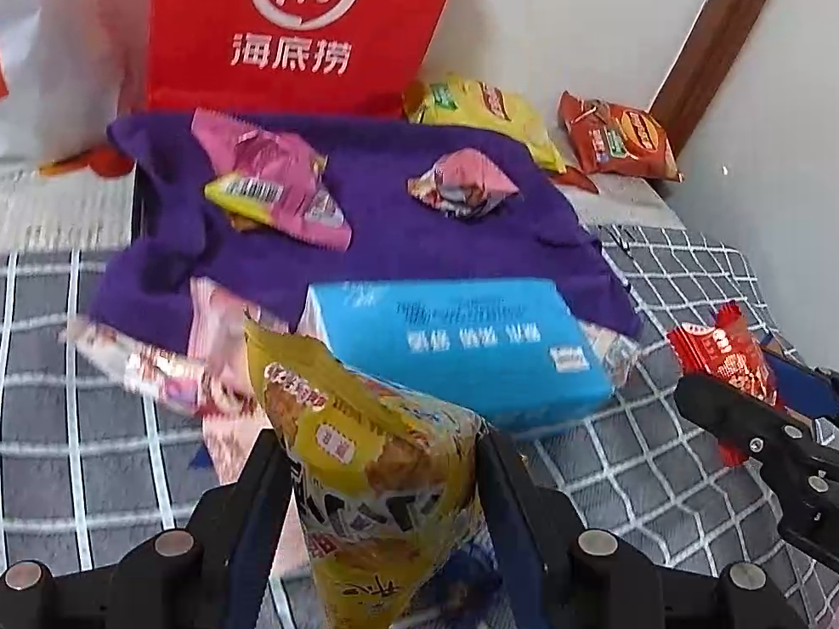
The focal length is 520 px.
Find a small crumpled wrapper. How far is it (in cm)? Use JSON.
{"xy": [462, 183], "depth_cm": 38.3}
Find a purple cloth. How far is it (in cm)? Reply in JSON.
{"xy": [393, 238], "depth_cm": 38.2}
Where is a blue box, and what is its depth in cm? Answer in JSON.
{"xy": [462, 350], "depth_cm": 25.2}
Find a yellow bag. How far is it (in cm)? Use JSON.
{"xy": [487, 115], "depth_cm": 50.5}
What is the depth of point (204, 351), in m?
0.218
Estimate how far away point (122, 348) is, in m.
0.220
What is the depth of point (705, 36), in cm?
56.4
